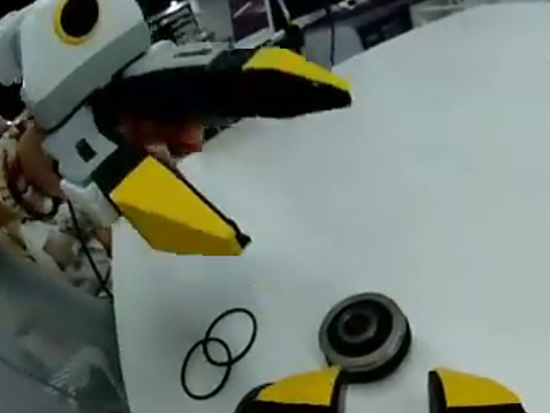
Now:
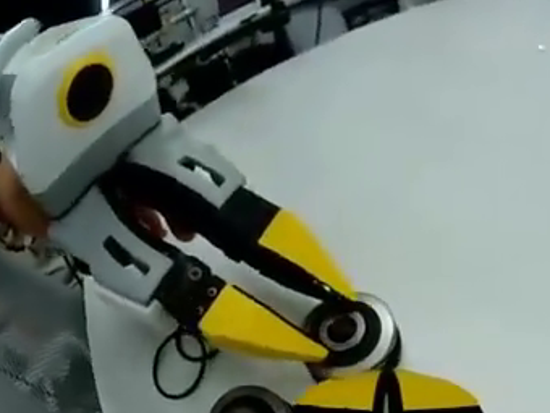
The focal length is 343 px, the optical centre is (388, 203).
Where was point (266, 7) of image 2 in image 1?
[279, 31]
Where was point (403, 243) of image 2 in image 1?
[416, 250]
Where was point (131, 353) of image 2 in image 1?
[161, 358]
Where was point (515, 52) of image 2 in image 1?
[522, 62]
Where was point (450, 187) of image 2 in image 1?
[460, 195]
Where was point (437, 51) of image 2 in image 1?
[448, 65]
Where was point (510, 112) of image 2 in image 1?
[517, 121]
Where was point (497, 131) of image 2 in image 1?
[505, 141]
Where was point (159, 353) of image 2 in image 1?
[187, 358]
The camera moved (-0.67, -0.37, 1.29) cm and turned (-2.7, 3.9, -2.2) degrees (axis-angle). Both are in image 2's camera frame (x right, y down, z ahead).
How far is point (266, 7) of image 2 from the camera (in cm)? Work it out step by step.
Match in image 1: (279, 31)
Lens distortion: too large to triangulate
Depth ≈ 56.5 cm
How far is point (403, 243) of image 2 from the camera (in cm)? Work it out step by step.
Match in image 1: (416, 250)
Lens distortion: small
Corrected for the turn = (416, 250) rotated by (2.7, -3.9, 2.2) degrees = (391, 234)
Parallax in x = 391 - 403 = -12 px
Pixels from centre = 391 - 388 = 3 px
Depth = (focal length · move right - pixels from centre · move ahead) / parallax = (343 · (-0.67) - 3 · 1.29) / (-12) = (-229.81 - 3.87) / (-12) = -233.68 / (-12) = 19.5 cm
